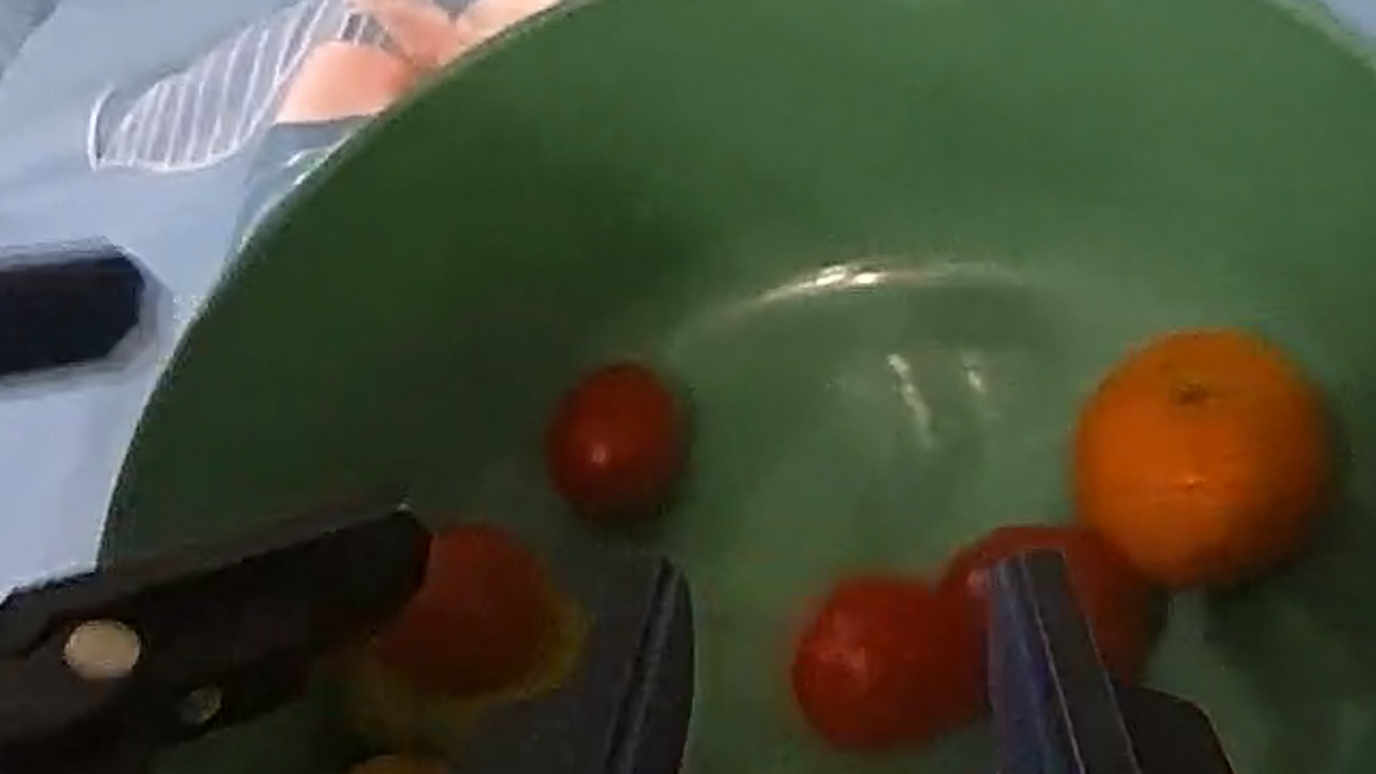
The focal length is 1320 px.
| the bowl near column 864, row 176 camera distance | 9.7in |
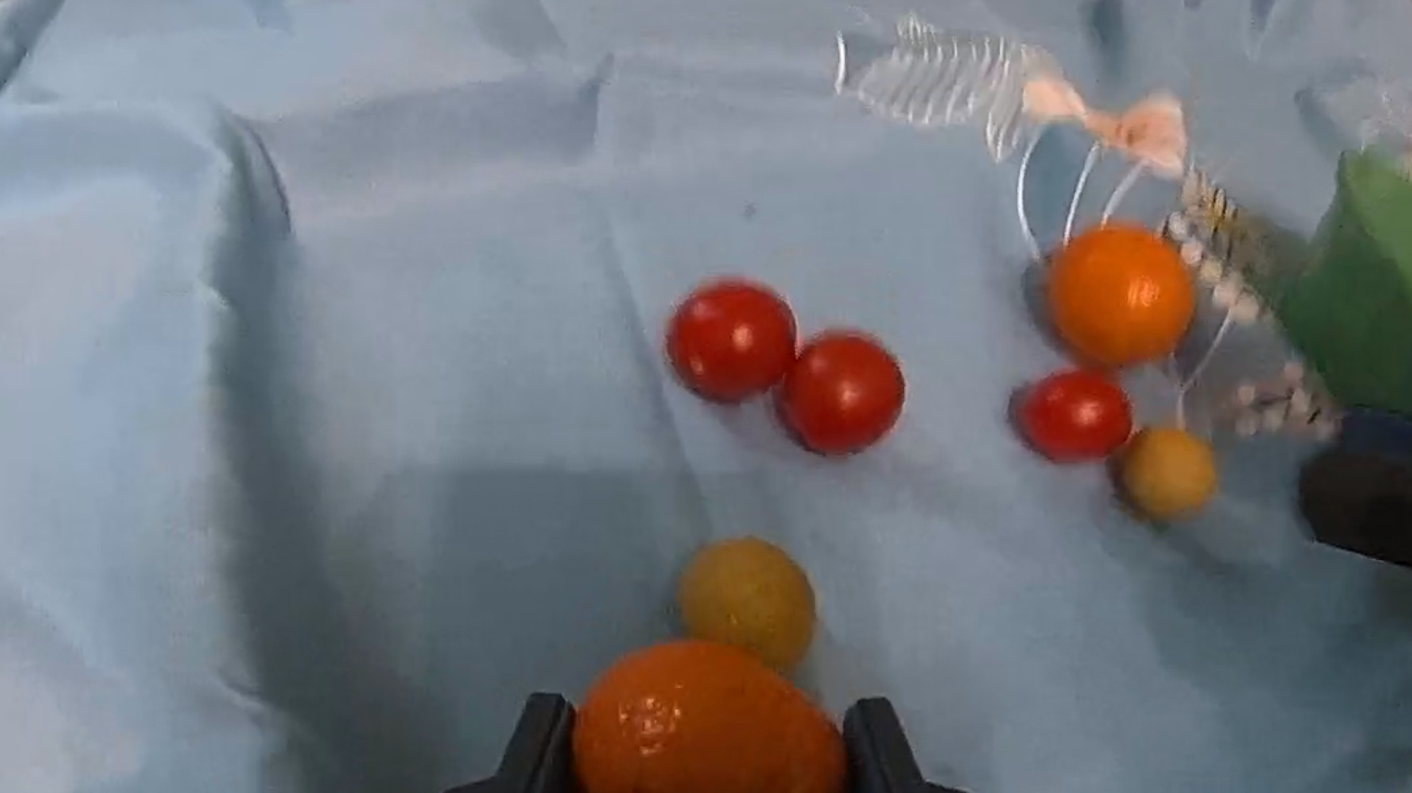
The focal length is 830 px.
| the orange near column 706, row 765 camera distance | 3.8in |
